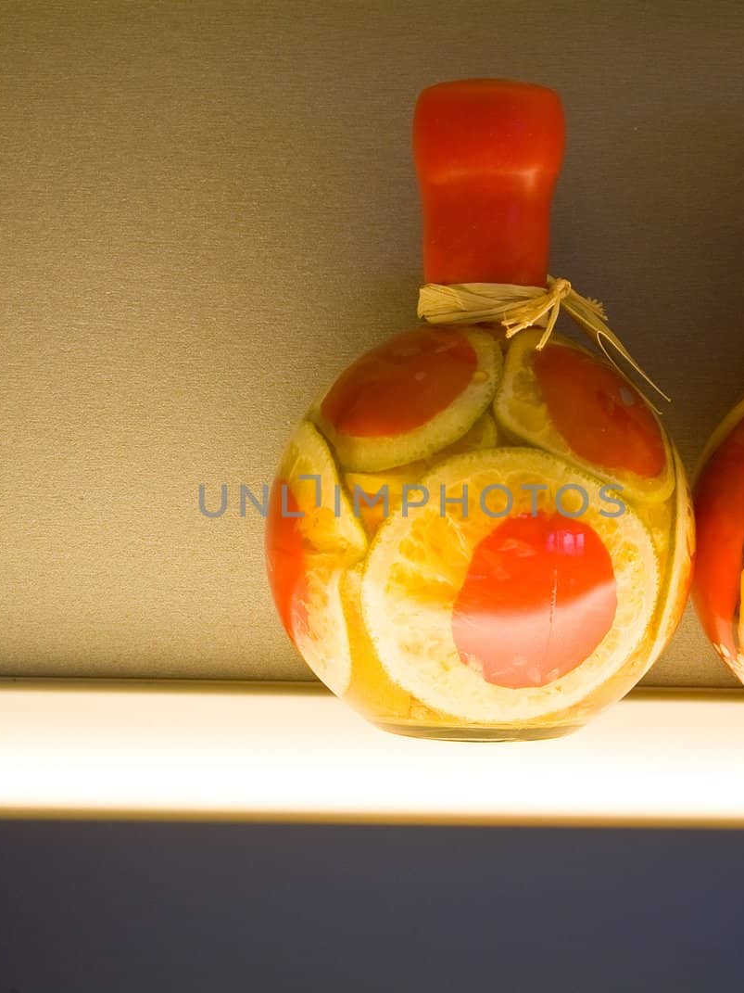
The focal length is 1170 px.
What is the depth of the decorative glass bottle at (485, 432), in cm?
53.0
